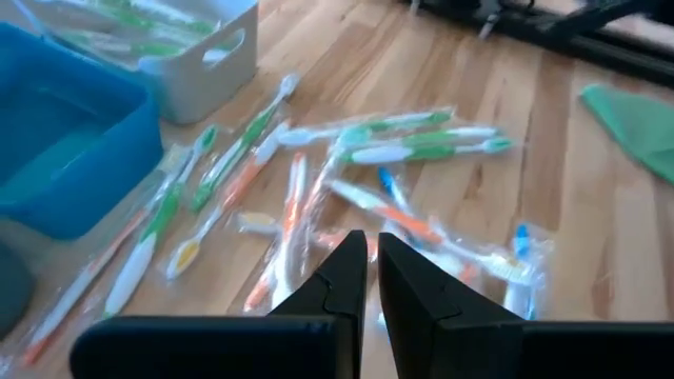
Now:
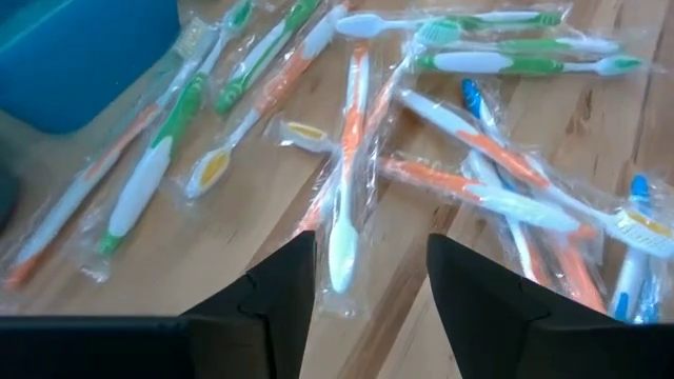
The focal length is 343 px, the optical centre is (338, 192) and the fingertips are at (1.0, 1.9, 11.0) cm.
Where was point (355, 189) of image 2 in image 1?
[293, 259]
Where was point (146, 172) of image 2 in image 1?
[136, 261]
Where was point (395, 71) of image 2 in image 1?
[324, 167]
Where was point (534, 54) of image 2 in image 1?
[431, 143]
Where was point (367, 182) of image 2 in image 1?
[301, 253]
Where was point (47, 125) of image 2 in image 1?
[59, 234]
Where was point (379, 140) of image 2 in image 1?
[312, 220]
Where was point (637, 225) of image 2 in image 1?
[503, 264]
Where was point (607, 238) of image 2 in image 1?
[484, 276]
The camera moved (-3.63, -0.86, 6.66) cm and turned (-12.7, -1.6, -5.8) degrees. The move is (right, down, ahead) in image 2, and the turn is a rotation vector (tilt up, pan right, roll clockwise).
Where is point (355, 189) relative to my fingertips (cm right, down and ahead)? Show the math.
Match in image 1: (293, 259)
Lens distortion: small
Without the rotation = (293, 259) rotated by (12.7, 1.6, 5.8) degrees = (301, 178)
Parallax in x = 301 − 355 = -54 px
Pixels from centre = 301 − 338 = -37 px
Depth = (focal length × move right − pixels from centre × move ahead) ÷ parallax = (343 × (-3.63) − (-37) × 6.66) ÷ (-54) = (-1245.09 − (-246.42)) ÷ (-54) = -998.67 ÷ (-54) = 18.5 cm
Right of the camera = (x − centre x) × depth ÷ focal length = (355 − 338) × 18.5 ÷ 343 = 0.9 cm
Down from the camera = (y − centre y) × depth ÷ focal length = (189 − 192) × 18.5 ÷ 343 = -0.2 cm
Offset = (right, down, depth) − fingertips = (0.9, -0.2, 18.5) − (1.0, 1.9, 11.0) = (-0.1, -2.1, 7.5) cm
Between the fingers? no
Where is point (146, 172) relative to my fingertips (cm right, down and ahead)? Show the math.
Match in image 1: (136, 261)
Lens distortion: small
Without the rotation = (136, 261) rotated by (12.7, 1.6, 5.8) degrees = (149, 164)
Parallax in y = 164 − 172 = -8 px, too small to triangulate
Depth ≈ 18.8 cm
Right of the camera = (x − centre x) × depth ÷ focal length = (146 − 338) × 18.8 ÷ 343 = -10.5 cm
Down from the camera = (y − centre y) × depth ÷ focal length = (172 − 192) × 18.8 ÷ 343 = -1.1 cm
Offset = (right, down, depth) − fingertips = (-10.5, -1.1, 18.8) − (1.0, 1.9, 11.0) = (-11.5, -3.0, 7.8) cm
Between the fingers? no
